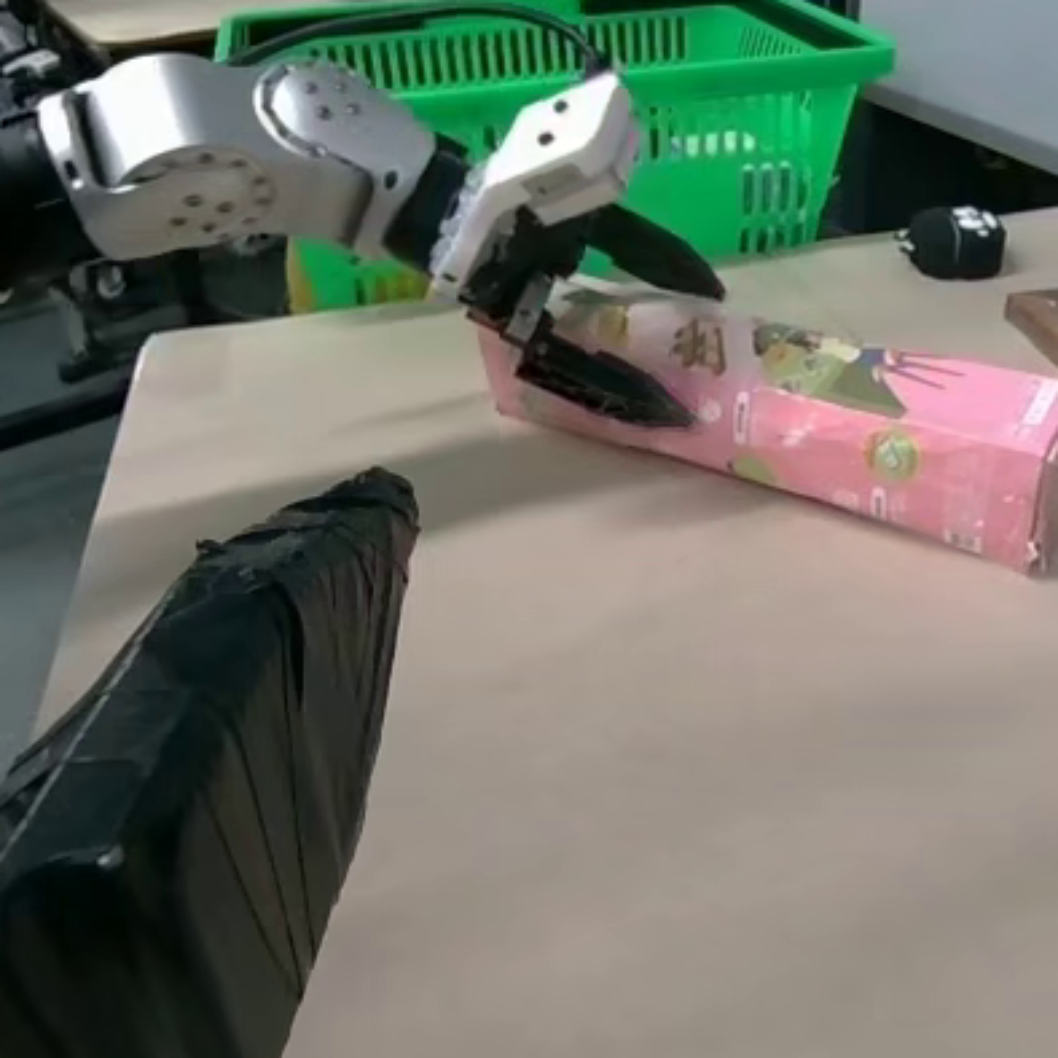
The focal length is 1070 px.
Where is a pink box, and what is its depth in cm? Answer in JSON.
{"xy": [943, 447], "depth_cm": 37.8}
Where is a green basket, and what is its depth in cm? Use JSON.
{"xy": [758, 178], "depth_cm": 65.5}
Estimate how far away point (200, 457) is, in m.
0.496
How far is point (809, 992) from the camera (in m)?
0.259
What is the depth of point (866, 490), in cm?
40.6
